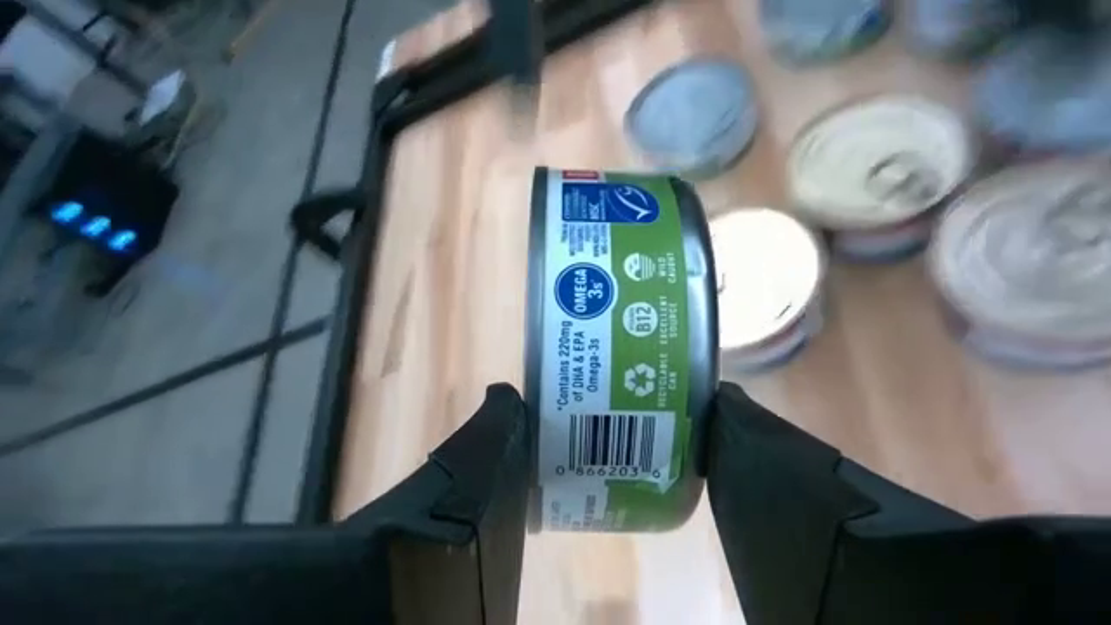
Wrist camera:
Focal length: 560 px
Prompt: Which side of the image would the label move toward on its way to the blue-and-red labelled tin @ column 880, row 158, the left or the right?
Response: Right.

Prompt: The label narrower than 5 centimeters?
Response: Yes.

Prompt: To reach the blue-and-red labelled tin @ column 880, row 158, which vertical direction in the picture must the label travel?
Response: Up.

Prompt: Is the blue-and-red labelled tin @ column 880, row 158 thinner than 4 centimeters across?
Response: No.

